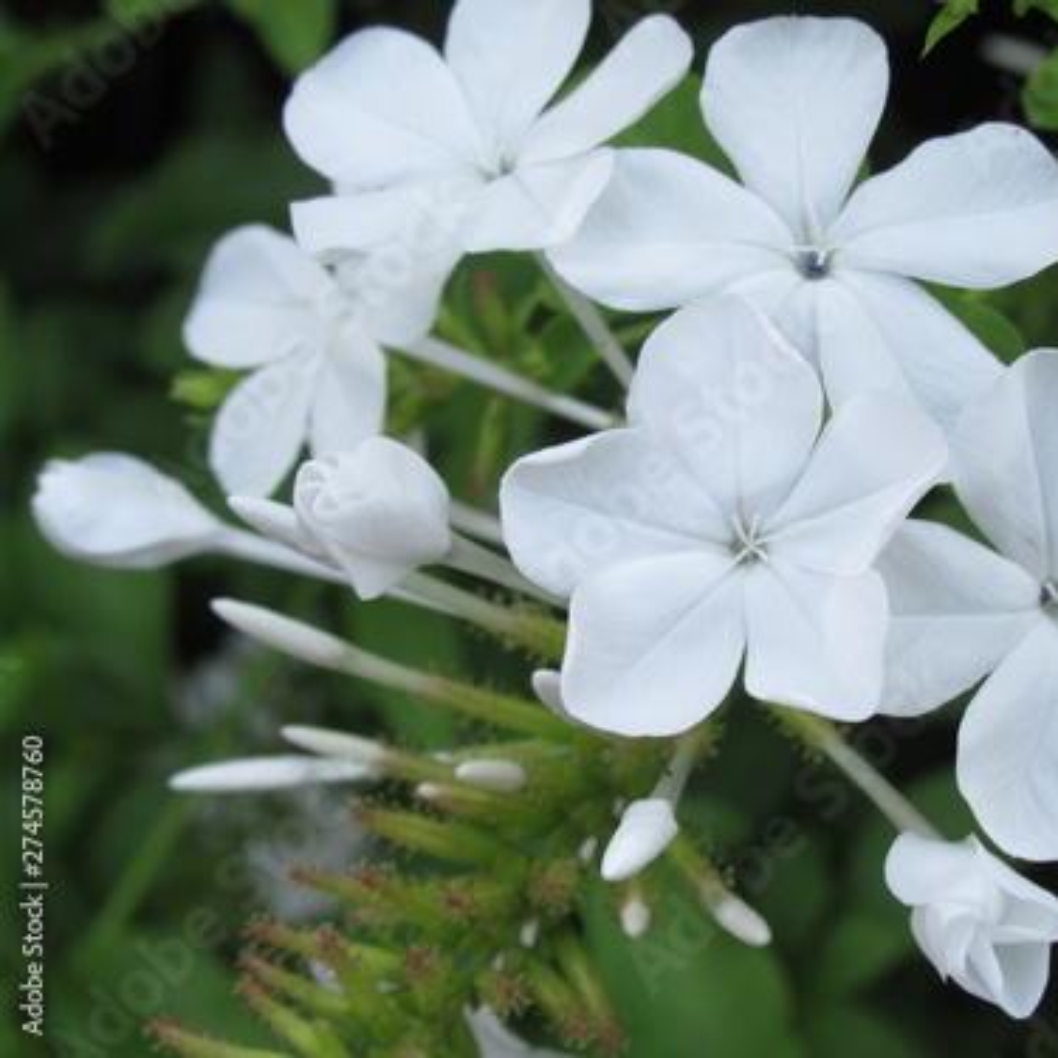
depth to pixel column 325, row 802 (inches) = 9.1
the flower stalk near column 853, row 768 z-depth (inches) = 6.1
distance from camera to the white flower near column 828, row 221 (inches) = 6.0
